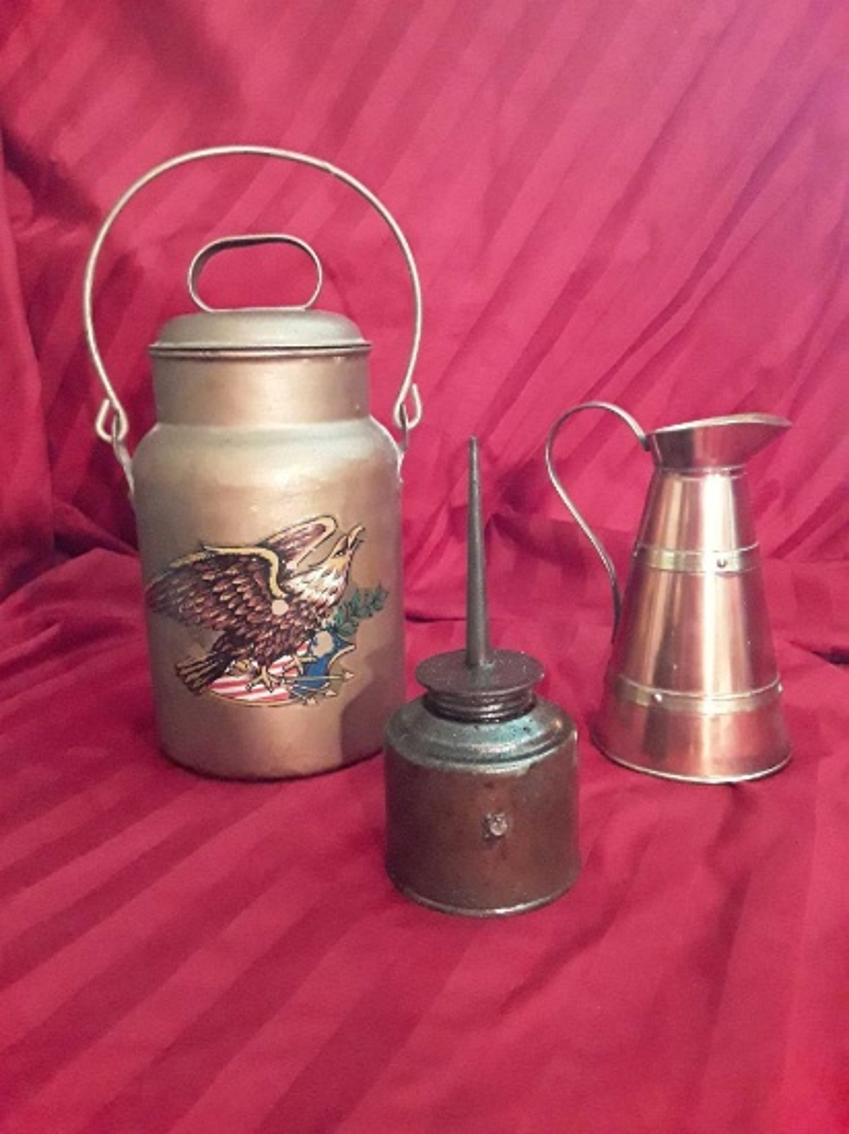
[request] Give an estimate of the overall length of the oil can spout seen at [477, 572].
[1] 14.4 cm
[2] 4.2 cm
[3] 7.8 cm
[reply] 3
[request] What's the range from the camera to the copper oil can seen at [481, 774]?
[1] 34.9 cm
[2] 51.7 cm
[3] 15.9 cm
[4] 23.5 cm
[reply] 2
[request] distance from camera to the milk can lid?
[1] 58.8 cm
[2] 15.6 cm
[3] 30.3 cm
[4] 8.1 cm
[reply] 1
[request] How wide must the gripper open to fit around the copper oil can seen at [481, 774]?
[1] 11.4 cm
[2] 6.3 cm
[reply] 2
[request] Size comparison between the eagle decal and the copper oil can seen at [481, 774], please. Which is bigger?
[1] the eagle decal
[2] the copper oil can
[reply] 2
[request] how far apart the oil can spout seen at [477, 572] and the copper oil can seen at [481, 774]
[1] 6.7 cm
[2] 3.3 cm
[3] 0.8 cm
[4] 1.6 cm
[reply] 1
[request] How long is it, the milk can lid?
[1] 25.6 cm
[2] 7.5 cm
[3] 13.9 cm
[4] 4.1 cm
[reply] 2
